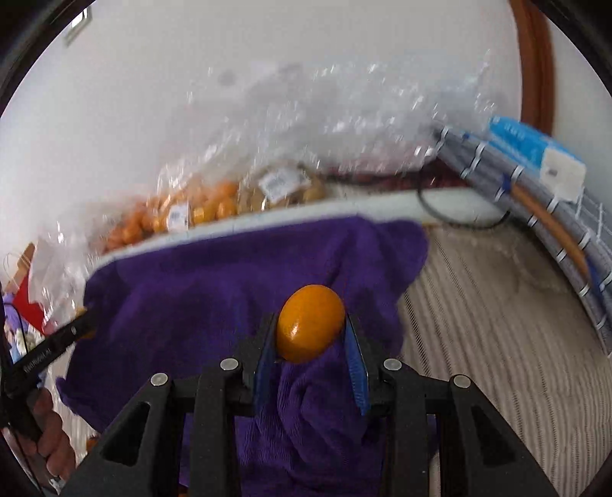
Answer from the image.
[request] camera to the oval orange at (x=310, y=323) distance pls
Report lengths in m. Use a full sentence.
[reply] Looking through the camera, the oval orange at (x=310, y=323) is about 0.107 m away.
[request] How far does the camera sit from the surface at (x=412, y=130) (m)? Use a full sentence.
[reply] Seen from the camera, the surface at (x=412, y=130) lies at a depth of 0.209 m.
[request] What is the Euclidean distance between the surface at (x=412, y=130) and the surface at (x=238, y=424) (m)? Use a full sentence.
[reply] From the surface at (x=412, y=130) to the surface at (x=238, y=424) it is 0.308 m.
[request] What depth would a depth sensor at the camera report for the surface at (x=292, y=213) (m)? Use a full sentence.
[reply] From the viewpoint of this photo, the surface at (x=292, y=213) is 0.219 m away.
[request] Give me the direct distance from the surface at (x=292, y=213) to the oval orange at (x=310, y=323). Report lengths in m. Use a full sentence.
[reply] The direct distance between the surface at (x=292, y=213) and the oval orange at (x=310, y=323) works out to 0.135 m.
